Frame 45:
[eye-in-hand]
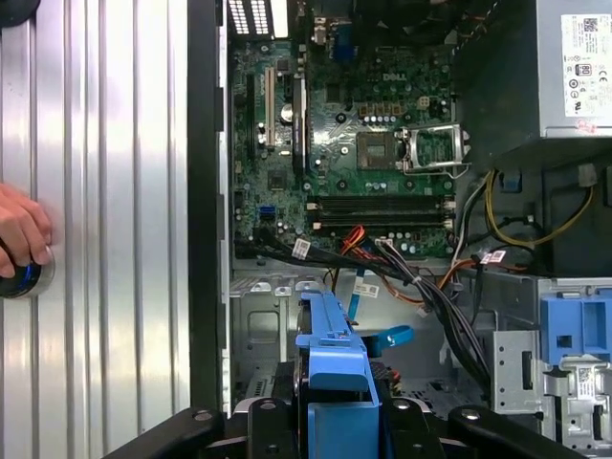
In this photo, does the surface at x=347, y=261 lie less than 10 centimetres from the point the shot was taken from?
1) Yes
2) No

2)

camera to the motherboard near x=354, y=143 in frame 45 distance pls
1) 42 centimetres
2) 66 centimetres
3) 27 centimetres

1)

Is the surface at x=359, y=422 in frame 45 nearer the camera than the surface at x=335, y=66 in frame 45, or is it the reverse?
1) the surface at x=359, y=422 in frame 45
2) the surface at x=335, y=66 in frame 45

1)

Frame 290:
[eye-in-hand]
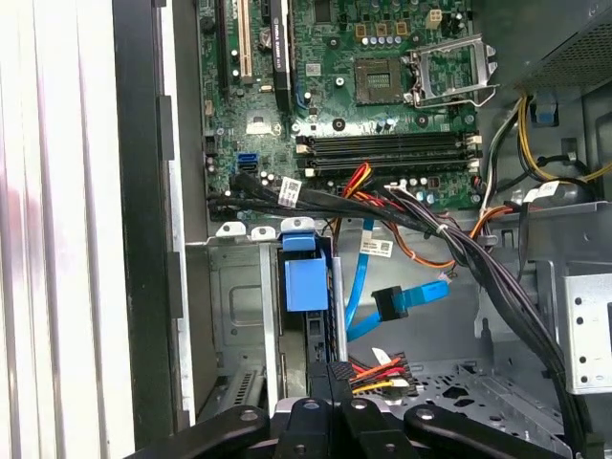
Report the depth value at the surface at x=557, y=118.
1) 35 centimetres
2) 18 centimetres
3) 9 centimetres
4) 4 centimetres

1)

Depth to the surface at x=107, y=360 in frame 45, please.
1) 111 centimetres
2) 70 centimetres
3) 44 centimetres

3)

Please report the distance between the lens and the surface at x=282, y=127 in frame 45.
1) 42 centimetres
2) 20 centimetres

1)

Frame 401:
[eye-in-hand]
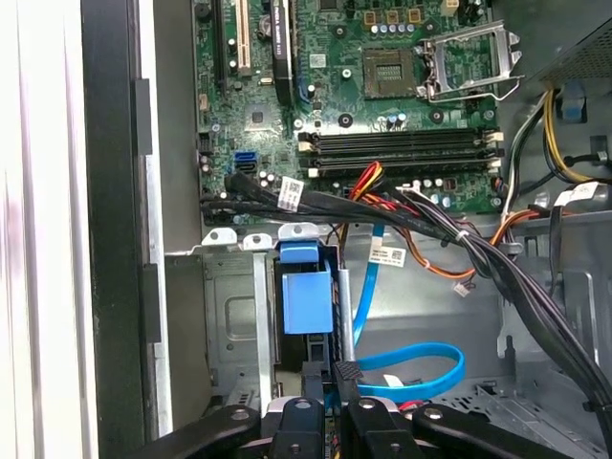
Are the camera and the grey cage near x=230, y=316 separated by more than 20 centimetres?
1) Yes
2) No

1)

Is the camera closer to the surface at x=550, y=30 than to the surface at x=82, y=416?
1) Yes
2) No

1)

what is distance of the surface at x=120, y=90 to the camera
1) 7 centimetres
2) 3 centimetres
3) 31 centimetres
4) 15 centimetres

4)

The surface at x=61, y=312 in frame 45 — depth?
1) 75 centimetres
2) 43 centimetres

2)

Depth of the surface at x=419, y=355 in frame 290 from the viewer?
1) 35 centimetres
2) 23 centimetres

1)

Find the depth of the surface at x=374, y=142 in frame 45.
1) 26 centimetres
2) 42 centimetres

2)

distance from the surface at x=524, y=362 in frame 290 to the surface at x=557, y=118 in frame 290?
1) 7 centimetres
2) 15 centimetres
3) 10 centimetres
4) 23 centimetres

4)

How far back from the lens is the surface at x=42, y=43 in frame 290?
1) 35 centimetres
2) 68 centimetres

1)

